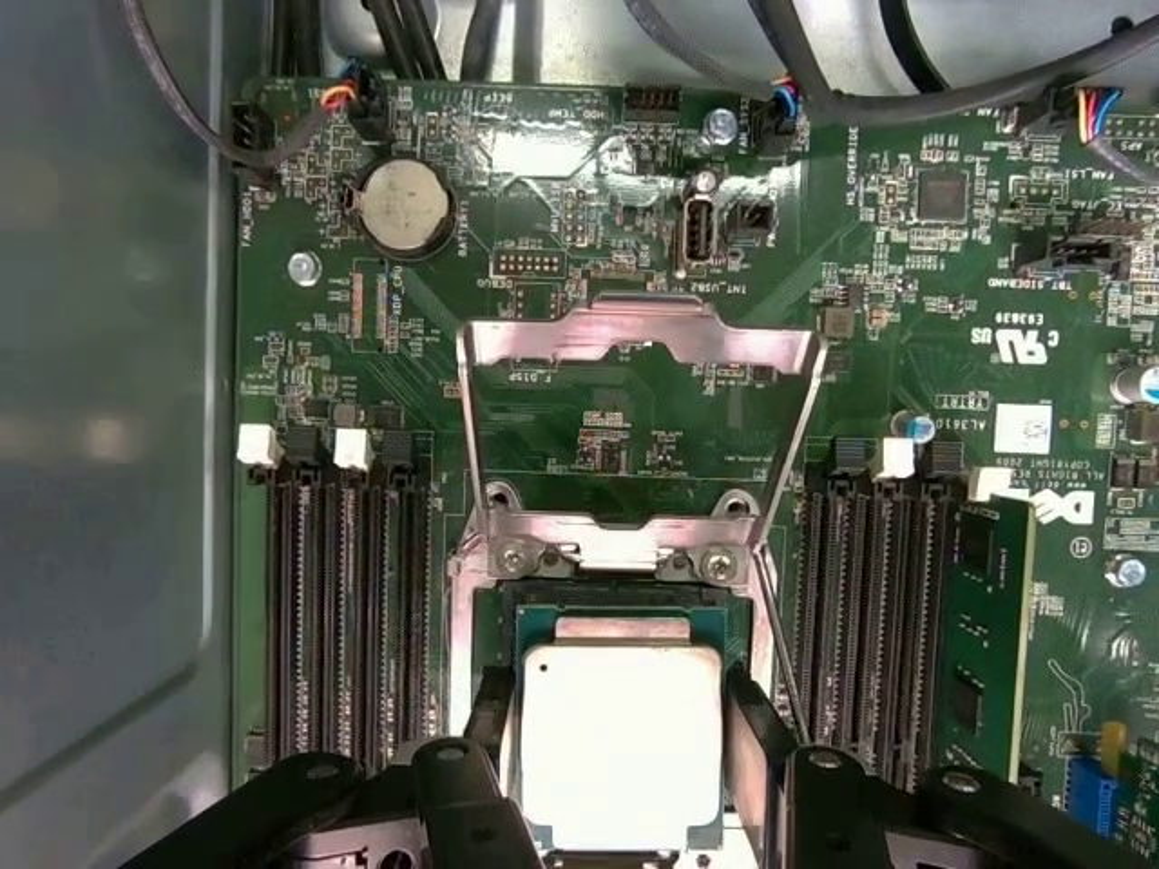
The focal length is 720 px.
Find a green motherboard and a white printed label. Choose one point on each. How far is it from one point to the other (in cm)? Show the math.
Green motherboard: at (967, 261), depth ≈ 16.7 cm
White printed label: at (1020, 424), depth ≈ 16.8 cm
Gap in the image plane ≈ 4.0 cm
Depth gap = 16.8 − 16.7 = 0.1 cm
Distance = √(gap in the image plane² + depth gap²) = √(4.0² + 0.1²) = 4.0 cm
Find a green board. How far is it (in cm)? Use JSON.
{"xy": [1007, 357], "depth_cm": 16.8}
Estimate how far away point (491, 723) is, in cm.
13.2
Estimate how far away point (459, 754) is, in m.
0.106
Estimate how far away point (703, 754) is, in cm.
14.9
